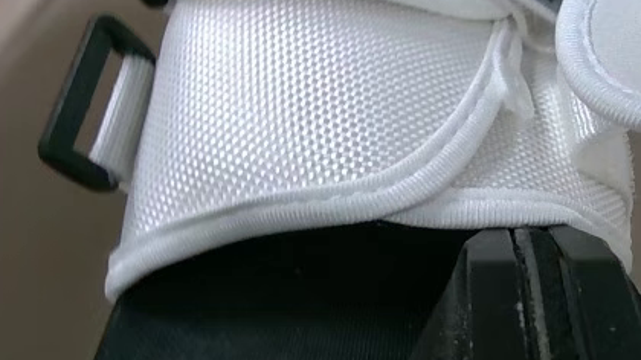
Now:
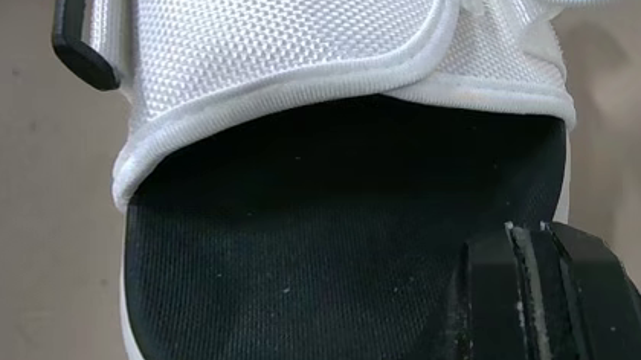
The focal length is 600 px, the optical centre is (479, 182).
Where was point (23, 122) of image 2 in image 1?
hidden
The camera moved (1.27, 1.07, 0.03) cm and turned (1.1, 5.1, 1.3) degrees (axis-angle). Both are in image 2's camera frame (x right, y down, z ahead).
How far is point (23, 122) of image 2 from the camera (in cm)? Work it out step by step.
In image 1: hidden, so can't triangulate
Depth ≈ 15.2 cm
